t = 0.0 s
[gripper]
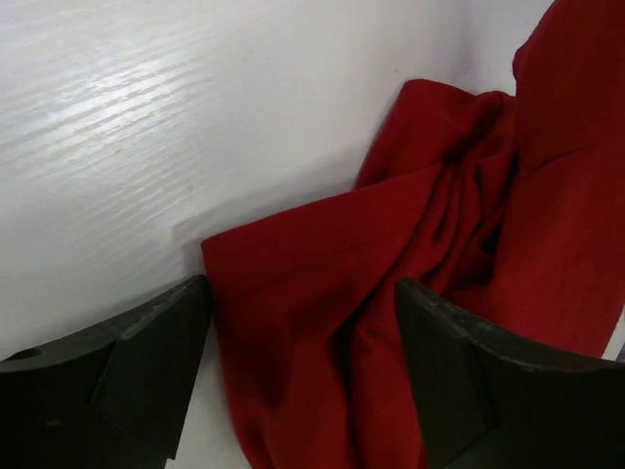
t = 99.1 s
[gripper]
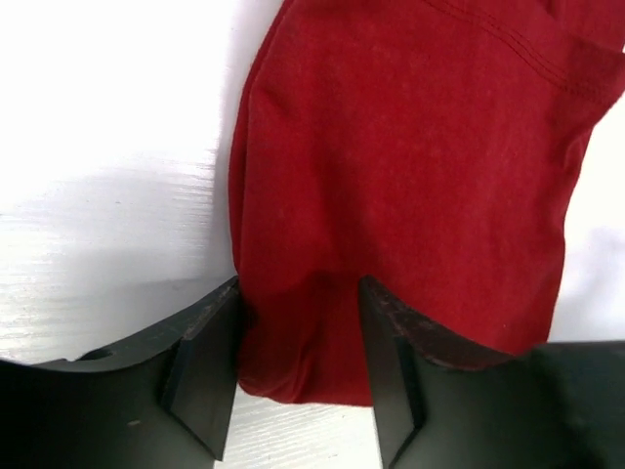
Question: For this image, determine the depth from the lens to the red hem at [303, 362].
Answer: Its depth is about 154 mm.

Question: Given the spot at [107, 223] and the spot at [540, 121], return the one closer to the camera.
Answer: I'd say the spot at [107, 223].

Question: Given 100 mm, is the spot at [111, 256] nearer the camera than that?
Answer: No.

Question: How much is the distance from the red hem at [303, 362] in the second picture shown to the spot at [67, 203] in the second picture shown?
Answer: Just about 101 mm.

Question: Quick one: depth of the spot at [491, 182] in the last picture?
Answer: It's roughly 197 mm from the lens.

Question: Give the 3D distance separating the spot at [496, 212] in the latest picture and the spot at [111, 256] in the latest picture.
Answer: I'd say 183 mm.

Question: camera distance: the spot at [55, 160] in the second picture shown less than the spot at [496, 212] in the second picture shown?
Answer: Yes.

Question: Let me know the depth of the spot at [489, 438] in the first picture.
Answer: Somewhere near 70 mm.

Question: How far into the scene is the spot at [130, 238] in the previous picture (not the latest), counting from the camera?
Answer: Approximately 132 mm.

